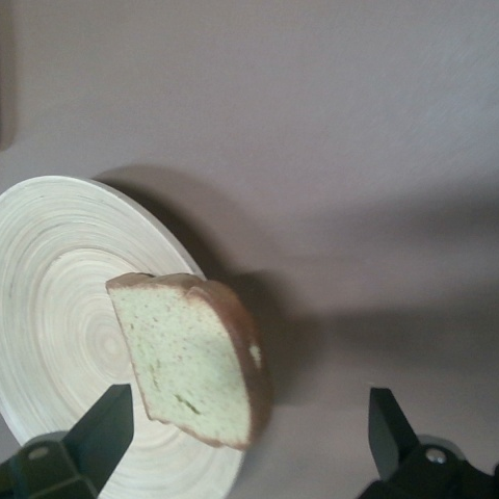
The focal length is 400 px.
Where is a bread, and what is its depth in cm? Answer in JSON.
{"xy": [191, 335], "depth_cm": 25.0}
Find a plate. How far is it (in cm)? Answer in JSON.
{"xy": [55, 236], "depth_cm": 32.7}
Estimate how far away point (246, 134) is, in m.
0.264
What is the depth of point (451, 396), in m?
0.243
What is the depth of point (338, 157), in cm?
24.2
